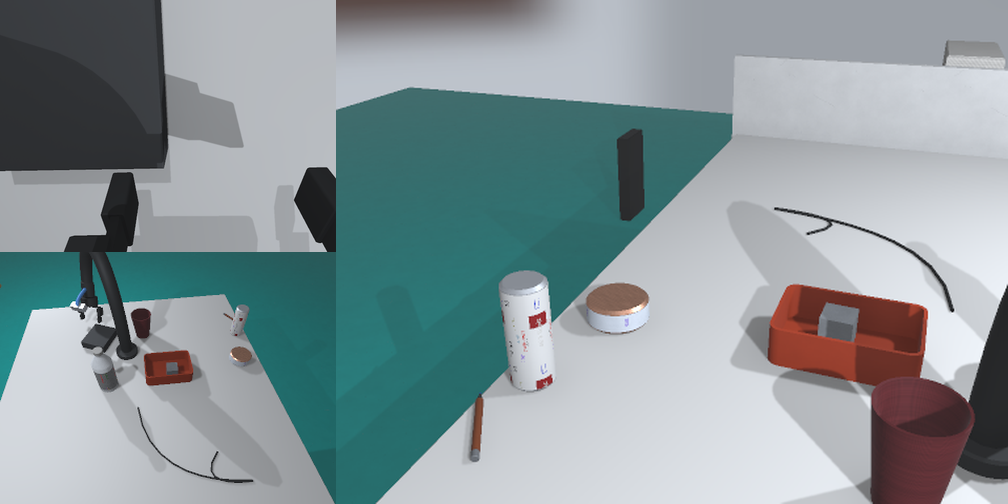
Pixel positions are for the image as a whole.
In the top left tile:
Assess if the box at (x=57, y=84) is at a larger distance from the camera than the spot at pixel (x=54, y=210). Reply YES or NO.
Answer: NO
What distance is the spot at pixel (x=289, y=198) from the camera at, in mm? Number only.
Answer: 147
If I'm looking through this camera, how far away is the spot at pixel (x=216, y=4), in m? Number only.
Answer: 0.122
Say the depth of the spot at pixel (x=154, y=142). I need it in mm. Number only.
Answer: 110
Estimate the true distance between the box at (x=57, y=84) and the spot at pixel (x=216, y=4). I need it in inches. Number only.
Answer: 3.6
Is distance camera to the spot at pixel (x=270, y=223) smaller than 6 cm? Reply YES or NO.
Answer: NO
